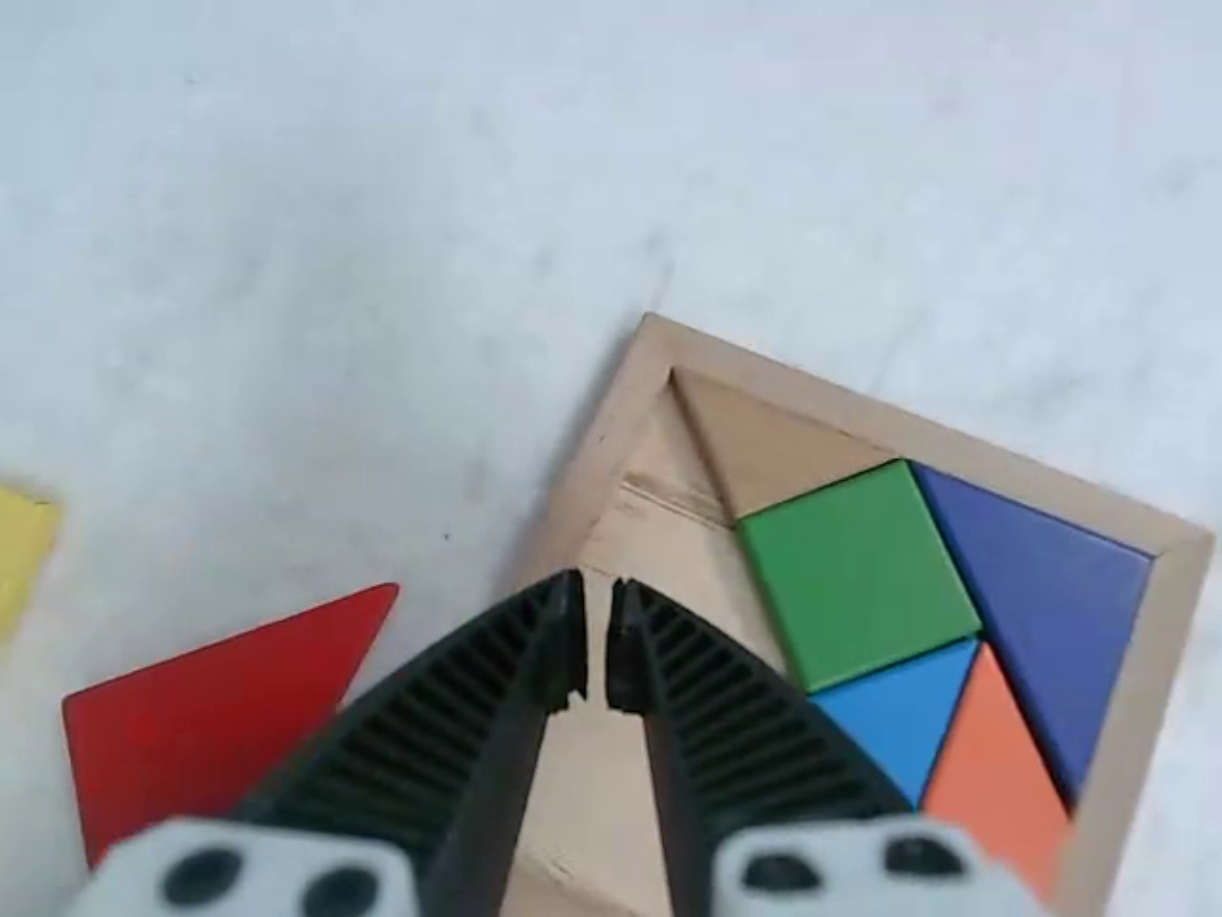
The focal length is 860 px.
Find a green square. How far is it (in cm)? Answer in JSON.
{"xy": [854, 568], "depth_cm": 15.9}
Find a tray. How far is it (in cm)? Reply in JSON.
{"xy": [636, 512], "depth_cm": 17.1}
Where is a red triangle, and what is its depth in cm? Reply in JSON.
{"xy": [212, 738], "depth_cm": 16.2}
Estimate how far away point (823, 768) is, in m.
0.088
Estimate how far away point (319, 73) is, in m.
0.203
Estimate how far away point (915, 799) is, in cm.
14.9
